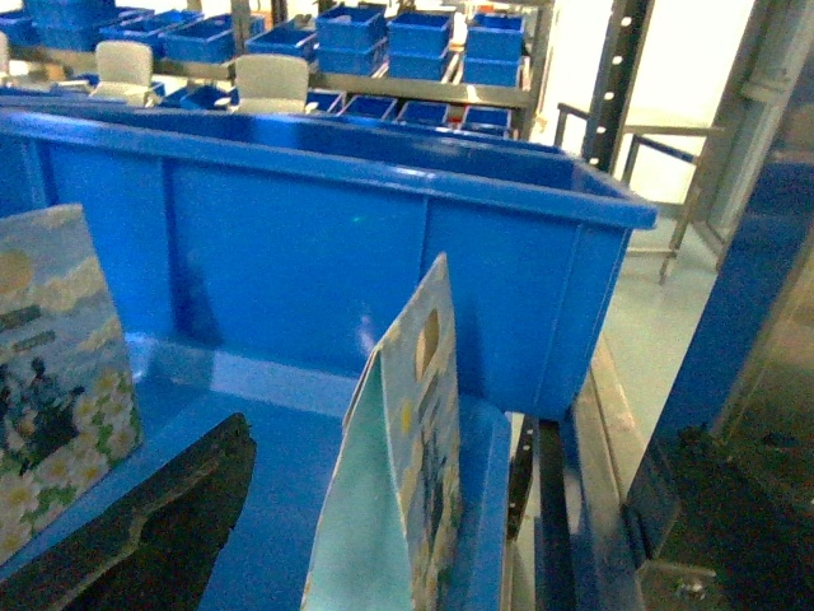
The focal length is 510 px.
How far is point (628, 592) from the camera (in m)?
0.24
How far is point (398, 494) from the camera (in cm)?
16.2
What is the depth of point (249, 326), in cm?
39.2
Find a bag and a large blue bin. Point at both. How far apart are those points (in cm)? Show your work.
Bag: at (69, 416), depth ≈ 27.1 cm
Large blue bin: at (337, 197), depth ≈ 33.8 cm
Difference across the image ≈ 18.9 cm
Depth difference = 33.8 - 27.1 = 6.7 cm
Distance = sqrt(difference across the image^2 + depth difference^2) = sqrt(18.9^2 + 6.7^2) = 20.1 cm
